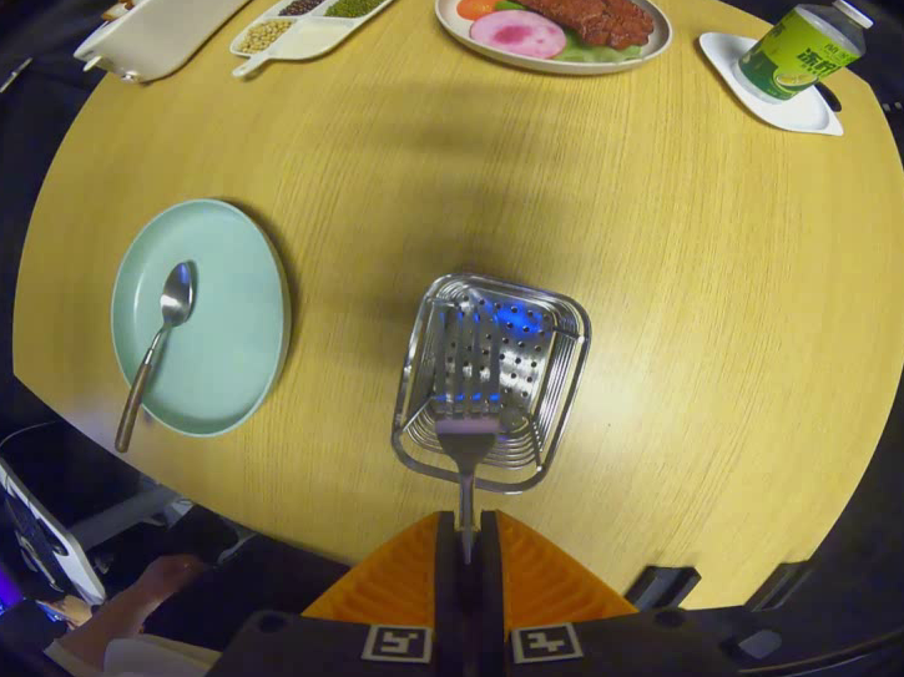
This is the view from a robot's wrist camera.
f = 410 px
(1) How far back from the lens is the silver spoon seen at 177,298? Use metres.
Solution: 0.276
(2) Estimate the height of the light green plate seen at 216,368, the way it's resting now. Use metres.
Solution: 0.028
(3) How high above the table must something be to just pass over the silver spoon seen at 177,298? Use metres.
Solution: 0.018
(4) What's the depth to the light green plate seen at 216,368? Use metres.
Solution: 0.290
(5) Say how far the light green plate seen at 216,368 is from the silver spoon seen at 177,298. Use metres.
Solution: 0.078
